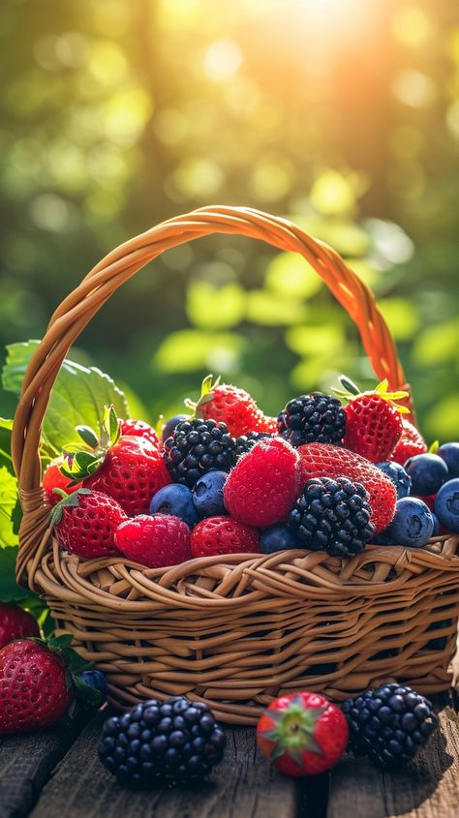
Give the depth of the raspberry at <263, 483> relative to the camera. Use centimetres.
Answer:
34 centimetres
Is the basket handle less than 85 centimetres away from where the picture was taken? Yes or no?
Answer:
yes
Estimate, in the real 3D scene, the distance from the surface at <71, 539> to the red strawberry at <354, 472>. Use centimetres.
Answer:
8 centimetres
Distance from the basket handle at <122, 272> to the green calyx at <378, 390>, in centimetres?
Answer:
8 centimetres
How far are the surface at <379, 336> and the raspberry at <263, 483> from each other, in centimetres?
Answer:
10 centimetres
